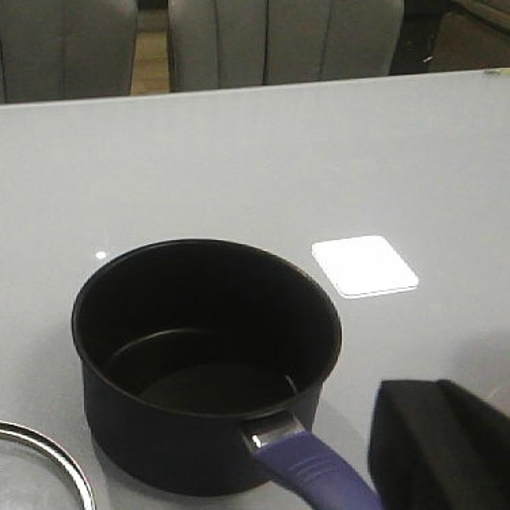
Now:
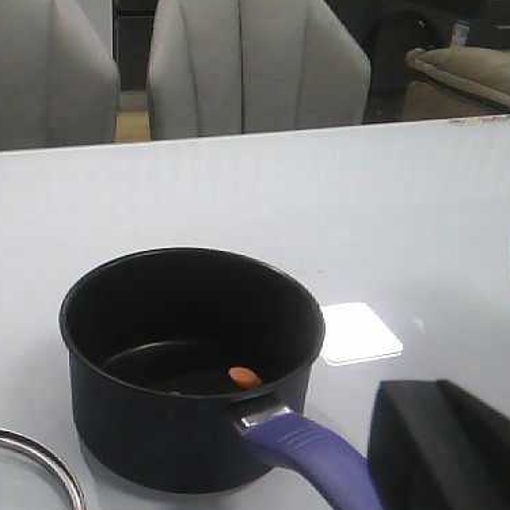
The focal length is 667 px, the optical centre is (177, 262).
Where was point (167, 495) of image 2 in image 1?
[176, 496]
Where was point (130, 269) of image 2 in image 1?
[141, 264]
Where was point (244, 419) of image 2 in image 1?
[256, 437]
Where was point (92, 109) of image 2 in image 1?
[109, 47]
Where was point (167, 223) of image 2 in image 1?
[183, 188]
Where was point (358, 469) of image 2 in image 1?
[368, 509]
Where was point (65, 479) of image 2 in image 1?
[76, 477]
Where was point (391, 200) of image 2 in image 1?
[417, 165]
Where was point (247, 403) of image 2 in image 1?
[259, 421]
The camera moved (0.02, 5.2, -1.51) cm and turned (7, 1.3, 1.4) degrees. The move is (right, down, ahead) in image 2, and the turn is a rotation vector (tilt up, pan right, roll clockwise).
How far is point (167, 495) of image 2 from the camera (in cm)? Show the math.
In image 1: (176, 496)
Lens distortion: small
Without the rotation = (176, 496) rotated by (-7, -1.3, -1.4) degrees = (167, 592)
Parallax in y = 592 − 495 = 97 px
Pixels from centre = 592 − 262 = 330 px
Depth = (focal length × move down − pixels from centre × move ahead) ÷ parallax = (667 × 5.2 − 330 × (-1.51)) ÷ 97 = (3468.4 − (-498.3)) ÷ 97 = 3966.7 ÷ 97 = 40.9 cm
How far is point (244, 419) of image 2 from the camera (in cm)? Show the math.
In image 1: (256, 437)
Lens distortion: small
Without the rotation = (256, 437) rotated by (-7, -1.3, -1.4) degrees = (249, 525)
Parallax in y = 525 − 419 = 106 px
Pixels from centre = 525 − 262 = 263 px
Depth = (focal length × move down − pixels from centre × move ahead) ÷ parallax = (667 × 5.2 − 263 × (-1.51)) ÷ 106 = (3468.4 − (-397.13)) ÷ 106 = 3865.53 ÷ 106 = 36.5 cm
